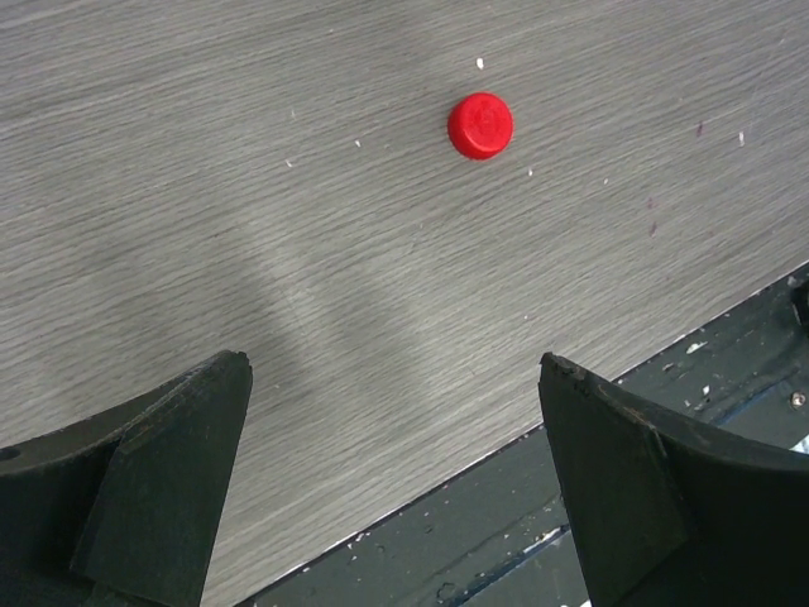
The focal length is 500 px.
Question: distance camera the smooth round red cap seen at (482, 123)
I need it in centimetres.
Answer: 24.4 cm

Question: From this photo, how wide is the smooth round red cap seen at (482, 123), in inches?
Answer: 1.3 in

